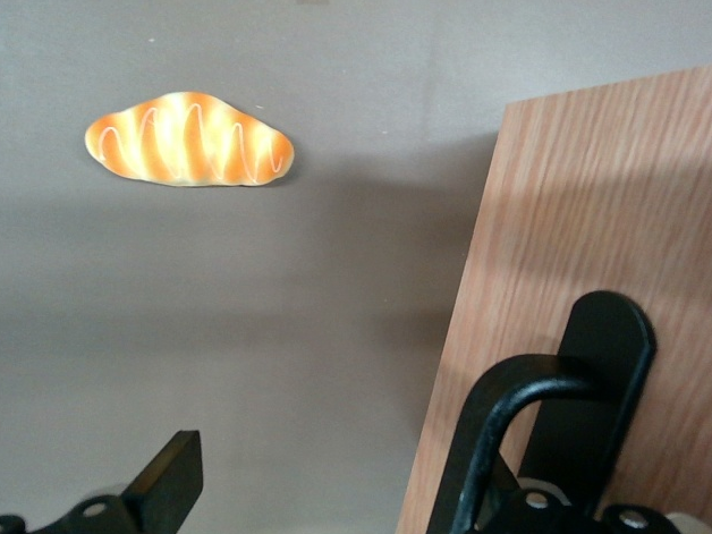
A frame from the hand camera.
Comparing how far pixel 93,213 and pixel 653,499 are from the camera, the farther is pixel 93,213.
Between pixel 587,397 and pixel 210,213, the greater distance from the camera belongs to pixel 210,213.
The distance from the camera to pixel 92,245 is 33.2 cm.
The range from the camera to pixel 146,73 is 30.9 cm.
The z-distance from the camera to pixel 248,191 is 34.0 cm.
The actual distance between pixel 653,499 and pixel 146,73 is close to 35.6 cm.
